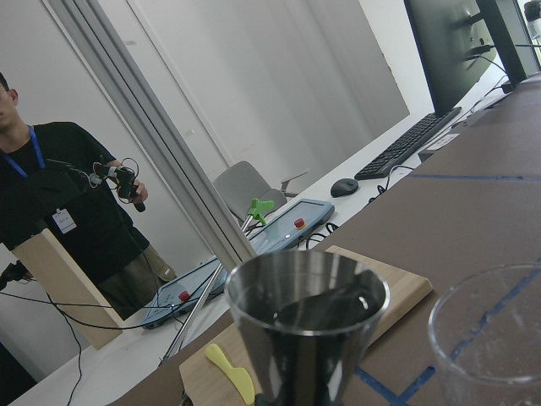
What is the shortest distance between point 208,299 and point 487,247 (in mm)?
752

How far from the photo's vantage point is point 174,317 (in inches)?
43.78

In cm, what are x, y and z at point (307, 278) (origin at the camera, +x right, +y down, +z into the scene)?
(1.9, 3.9, 21.0)

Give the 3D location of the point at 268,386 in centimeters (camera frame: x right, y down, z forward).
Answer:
(-0.1, 8.0, 17.5)

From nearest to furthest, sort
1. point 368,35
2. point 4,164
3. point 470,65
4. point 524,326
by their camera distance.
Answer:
point 524,326, point 470,65, point 4,164, point 368,35

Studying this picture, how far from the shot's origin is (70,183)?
3.795ft

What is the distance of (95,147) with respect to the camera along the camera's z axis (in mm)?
1644

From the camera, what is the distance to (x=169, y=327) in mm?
1083

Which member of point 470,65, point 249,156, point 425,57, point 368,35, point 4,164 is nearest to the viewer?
point 425,57

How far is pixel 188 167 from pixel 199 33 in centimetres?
218.3

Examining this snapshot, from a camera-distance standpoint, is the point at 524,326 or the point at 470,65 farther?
the point at 470,65

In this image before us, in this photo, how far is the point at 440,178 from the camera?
0.752 m

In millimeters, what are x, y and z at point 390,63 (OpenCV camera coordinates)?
(699, -823, 2289)

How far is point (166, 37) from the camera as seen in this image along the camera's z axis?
247.0 centimetres

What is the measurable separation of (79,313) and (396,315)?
1044 millimetres

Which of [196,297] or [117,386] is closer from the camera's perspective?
[117,386]

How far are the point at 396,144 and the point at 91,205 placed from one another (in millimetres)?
1181

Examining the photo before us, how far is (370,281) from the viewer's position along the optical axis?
195 millimetres

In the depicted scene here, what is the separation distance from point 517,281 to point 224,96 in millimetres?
2602

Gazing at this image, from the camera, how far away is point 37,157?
1.551 m

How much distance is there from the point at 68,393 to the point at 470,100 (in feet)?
5.142

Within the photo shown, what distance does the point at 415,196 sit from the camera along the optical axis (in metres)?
0.737
